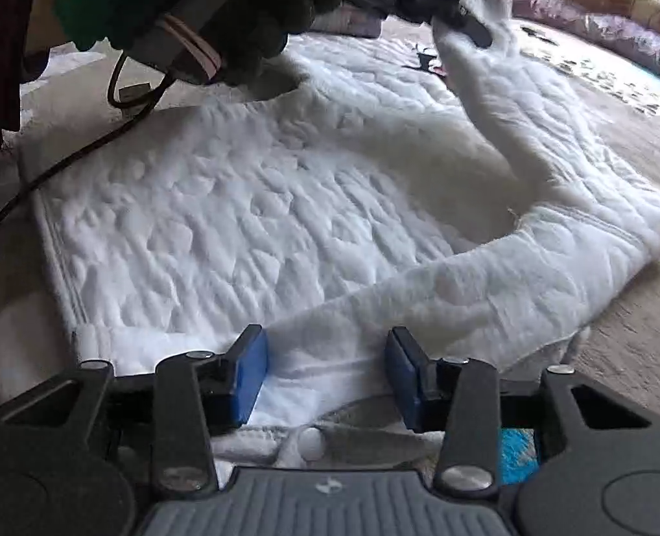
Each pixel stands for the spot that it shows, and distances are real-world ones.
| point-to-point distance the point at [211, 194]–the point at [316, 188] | 0.05 metres |
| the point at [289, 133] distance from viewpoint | 0.26 metres |
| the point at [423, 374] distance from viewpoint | 0.10 metres |
